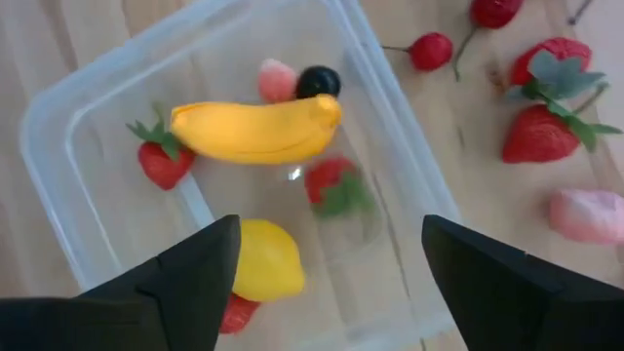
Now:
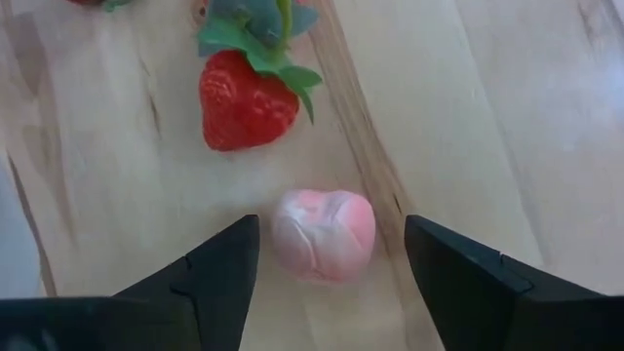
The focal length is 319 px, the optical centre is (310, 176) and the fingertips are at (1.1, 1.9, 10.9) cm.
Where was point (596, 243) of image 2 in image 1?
out of view
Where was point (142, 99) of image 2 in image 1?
[453, 129]
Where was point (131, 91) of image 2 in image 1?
[445, 124]
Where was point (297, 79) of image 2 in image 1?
[590, 127]
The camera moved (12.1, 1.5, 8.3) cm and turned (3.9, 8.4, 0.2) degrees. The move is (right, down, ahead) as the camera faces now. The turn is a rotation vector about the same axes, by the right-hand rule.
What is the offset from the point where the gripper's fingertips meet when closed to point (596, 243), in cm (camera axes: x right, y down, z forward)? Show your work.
Match in image 1: out of view, so can't triangulate
Estimated depth ≈ 11.8 cm
Right of the camera = (x − centre x) × depth / focal length = (596 − 310) × 11.8 / 319 = 10.6 cm
Down from the camera = (y − centre y) × depth / focal length = (243 − 176) × 11.8 / 319 = 2.5 cm
From the fingertips = (right, down, depth) − fingertips = (10.6, 2.5, 11.8) − (1.1, 1.9, 10.9) = (9.5, 0.6, 0.9) cm
Is that point where the fingertips would close? no
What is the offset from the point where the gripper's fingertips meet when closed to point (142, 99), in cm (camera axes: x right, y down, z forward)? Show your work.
Match in image 1: (453, 129)
Lens distortion: small
With the camera's turn undone = (453, 129) rotated by (-3.9, -8.4, -0.2) degrees = (399, 152)
Parallax in x = 399 − 142 = 257 px
Pixels from centre = 399 − 310 = 89 px
Depth = (focal length × move right − pixels from centre × move ahead) / parallax = (319 × 12.1 − 89 × 8.3) / 257 = (3859.9 − 738.7) / 257 = 3121.2 / 257 = 12.1 cm
Right of the camera = (x − centre x) × depth / focal length = (142 − 310) × 12.1 / 319 = -6.4 cm
Down from the camera = (y − centre y) × depth / focal length = (99 − 176) × 12.1 / 319 = -2.9 cm
From the fingertips = (right, down, depth) − fingertips = (-6.4, -2.9, 12.1) − (1.1, 1.9, 10.9) = (-7.5, -4.8, 1.2) cm
Is that point where the fingertips would close? no
